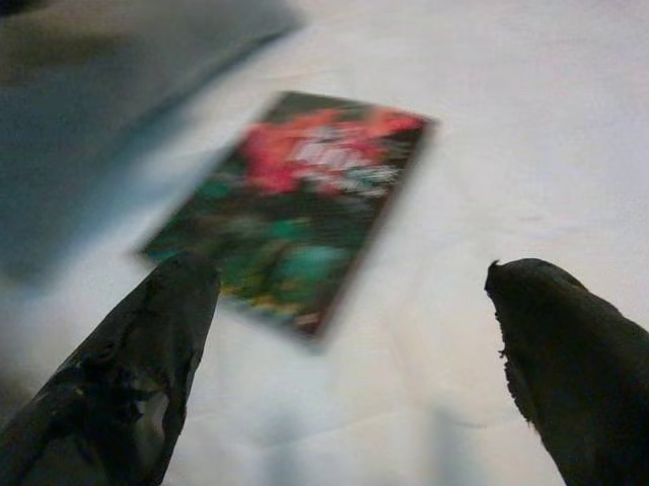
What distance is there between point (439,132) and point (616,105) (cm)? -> I get 14.3 centimetres.
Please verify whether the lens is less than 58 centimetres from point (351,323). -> yes
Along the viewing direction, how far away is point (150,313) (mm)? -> Close to 72 millimetres.
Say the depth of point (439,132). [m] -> 0.319 metres, roughly.
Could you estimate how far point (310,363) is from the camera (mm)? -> 226 millimetres.
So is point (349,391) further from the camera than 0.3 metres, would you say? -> no
